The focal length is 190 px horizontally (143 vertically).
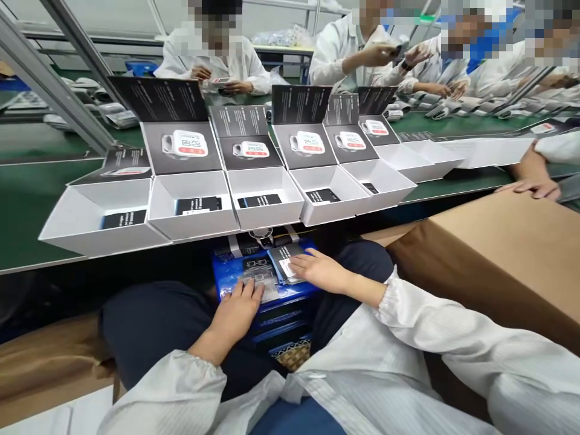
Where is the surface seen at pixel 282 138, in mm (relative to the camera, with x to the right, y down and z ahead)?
(-14, -211, 375)

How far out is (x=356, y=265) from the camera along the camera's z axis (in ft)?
1.38

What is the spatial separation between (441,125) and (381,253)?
3.660 ft

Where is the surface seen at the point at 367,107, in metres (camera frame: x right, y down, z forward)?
(0.203, -0.379, 0.473)

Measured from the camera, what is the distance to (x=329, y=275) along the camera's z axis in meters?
0.36

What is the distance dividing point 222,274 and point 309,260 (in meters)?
0.24

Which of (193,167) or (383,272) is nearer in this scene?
(193,167)

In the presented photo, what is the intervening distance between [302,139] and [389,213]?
1.581 feet

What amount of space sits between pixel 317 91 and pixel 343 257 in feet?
1.53

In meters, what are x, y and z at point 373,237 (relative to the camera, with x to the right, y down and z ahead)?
(0.274, 0.084, 0.610)

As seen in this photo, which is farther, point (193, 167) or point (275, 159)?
point (275, 159)

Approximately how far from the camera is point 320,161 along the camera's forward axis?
38.8 centimetres

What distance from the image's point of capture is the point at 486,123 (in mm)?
1021

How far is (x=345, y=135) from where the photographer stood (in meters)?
0.43

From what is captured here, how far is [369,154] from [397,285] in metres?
0.36

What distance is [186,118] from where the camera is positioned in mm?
336

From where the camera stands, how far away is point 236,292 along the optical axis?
417 millimetres

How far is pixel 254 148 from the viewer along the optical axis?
396 mm

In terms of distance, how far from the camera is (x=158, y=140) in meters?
0.33

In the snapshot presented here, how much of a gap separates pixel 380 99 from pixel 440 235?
0.46 metres
